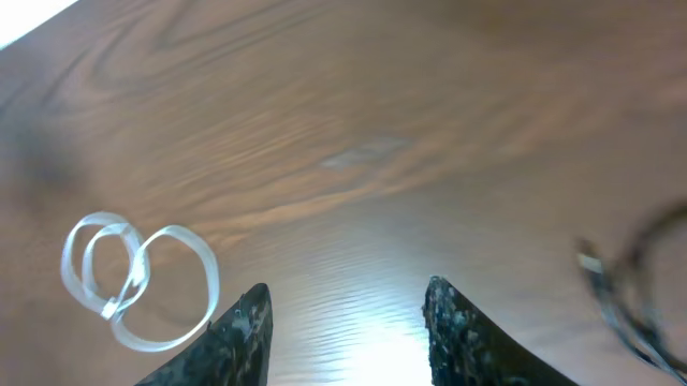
> Which is the more faraway one, point (x=185, y=102) or point (x=603, y=309)?
Point (x=185, y=102) sits farther back.
> Calculate the distance from point (x=207, y=127) to point (x=603, y=309).
About 0.42 m, straight-line.
> distance from camera to point (x=207, y=127)?
Approximately 0.39 m.
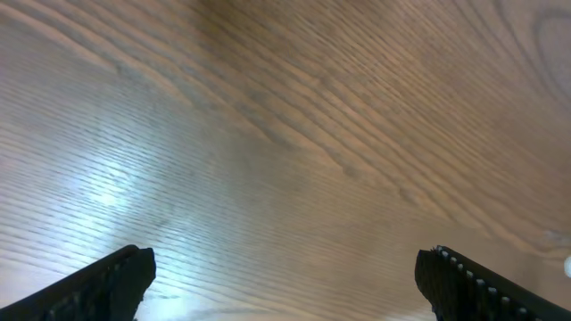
> Which is the more faraway one, point (x=124, y=276) or point (x=105, y=124)?
Point (x=105, y=124) sits farther back.
> Calculate the distance from point (x=287, y=36) to point (x=254, y=209).
About 0.16 m, straight-line.
> distance from camera to point (x=20, y=33)?
Approximately 0.19 m.
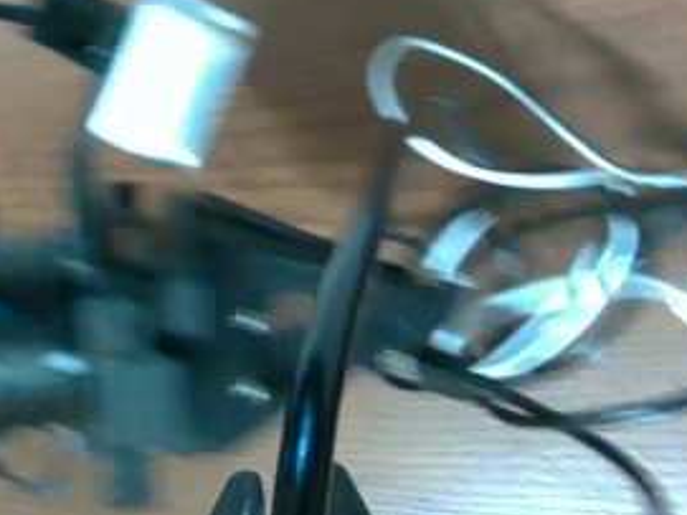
> Which is the more faraway one, point (x=92, y=417) or point (x=330, y=168)?
Point (x=330, y=168) sits farther back.
> Calculate the distance from point (x=485, y=305) to point (x=330, y=168).
About 0.10 m, straight-line.
> distance from camera to point (x=520, y=257)?
Approximately 0.35 m.
